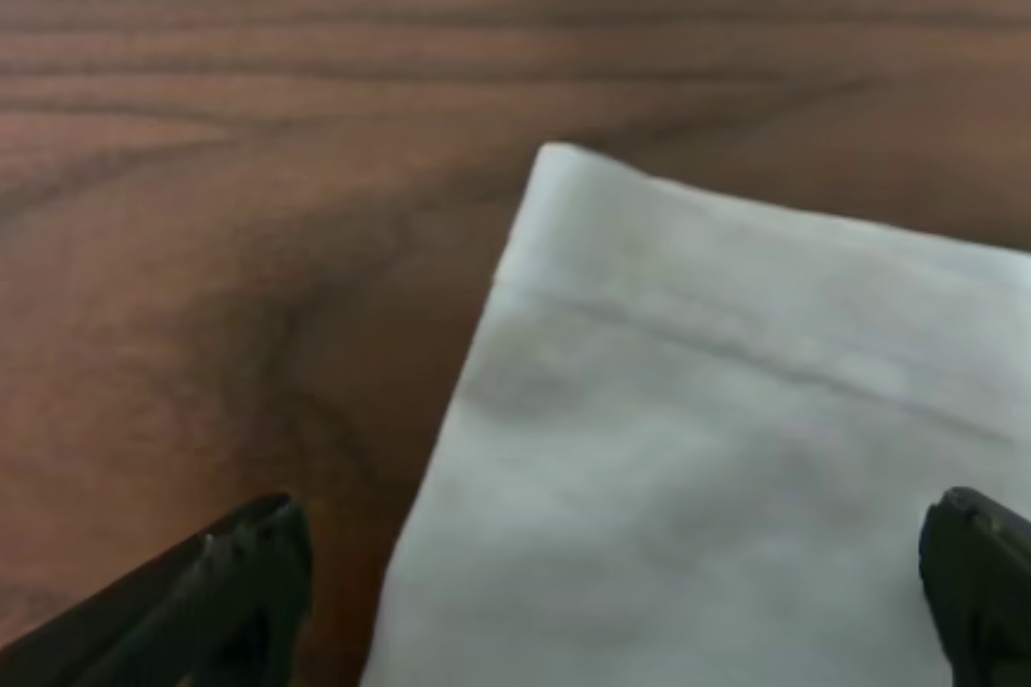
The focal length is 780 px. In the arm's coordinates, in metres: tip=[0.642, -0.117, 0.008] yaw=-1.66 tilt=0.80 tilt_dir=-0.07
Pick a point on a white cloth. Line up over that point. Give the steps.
White cloth: pixel (760, 368)
Spot straight below the gripper: (613, 532)
Offset right in the picture ≈ 0.020 m
Offset up in the picture ≈ 0.022 m
Picture right, in the arm's axes = (cos(yaw), sin(yaw)) = (cos(-1.66), sin(-1.66)) = (-0.089, -0.996)
Picture up, in the arm's axes = (-sin(yaw), cos(yaw)) = (0.996, -0.089)
Move = offset right · picture right + offset up · picture up = 0.020 · (-0.089, -0.996) + 0.022 · (0.996, -0.089) = (0.020, -0.022) m
Goal = tip + move = (0.642, -0.117) + (0.020, -0.022) = (0.662, -0.139) m
Distance to move = √(0.020² + (-0.022)²) = 0.030 m
Lined up before the move (within 0.02 m)? 0.030 ≥ 0.02, so no
